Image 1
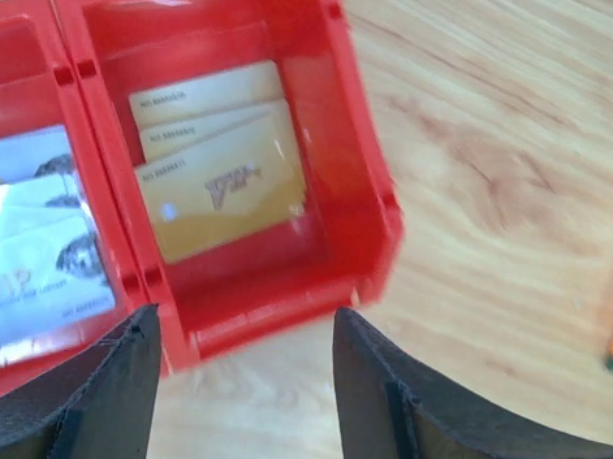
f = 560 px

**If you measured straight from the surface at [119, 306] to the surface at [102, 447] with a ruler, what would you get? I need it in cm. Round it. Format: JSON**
{"value_cm": 22}

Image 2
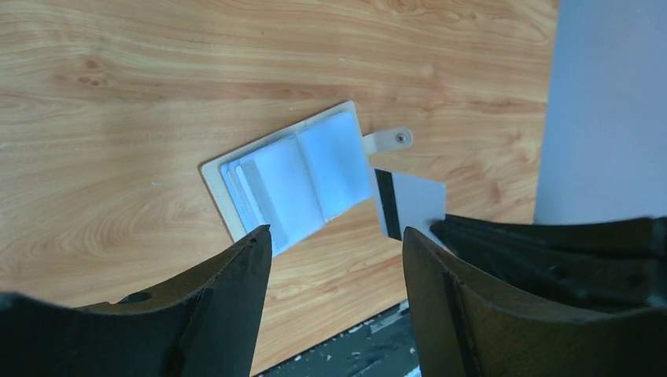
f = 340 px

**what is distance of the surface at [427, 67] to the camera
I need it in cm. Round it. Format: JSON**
{"value_cm": 40}

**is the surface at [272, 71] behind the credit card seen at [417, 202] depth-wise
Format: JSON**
{"value": true}

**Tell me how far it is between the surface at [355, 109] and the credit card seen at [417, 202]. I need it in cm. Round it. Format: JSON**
{"value_cm": 14}

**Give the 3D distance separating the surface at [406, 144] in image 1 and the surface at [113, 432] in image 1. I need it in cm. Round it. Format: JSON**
{"value_cm": 29}

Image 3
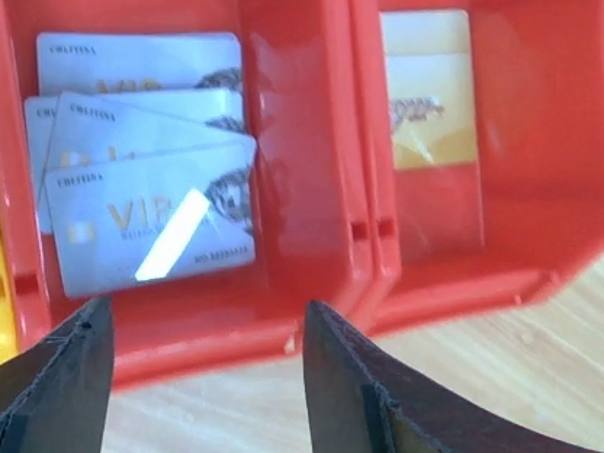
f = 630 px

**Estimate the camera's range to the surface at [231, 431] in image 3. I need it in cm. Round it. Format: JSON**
{"value_cm": 29}

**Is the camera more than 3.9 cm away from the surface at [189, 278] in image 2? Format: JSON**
{"value": true}

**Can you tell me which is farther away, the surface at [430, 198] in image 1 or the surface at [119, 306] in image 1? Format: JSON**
{"value": "surface at [430, 198] in image 1"}

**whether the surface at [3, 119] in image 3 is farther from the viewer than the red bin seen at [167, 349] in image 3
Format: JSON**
{"value": false}

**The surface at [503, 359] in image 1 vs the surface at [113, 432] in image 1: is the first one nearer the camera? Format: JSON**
{"value": false}

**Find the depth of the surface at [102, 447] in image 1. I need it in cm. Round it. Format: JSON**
{"value_cm": 9}

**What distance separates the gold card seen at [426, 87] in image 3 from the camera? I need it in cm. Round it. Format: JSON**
{"value_cm": 32}

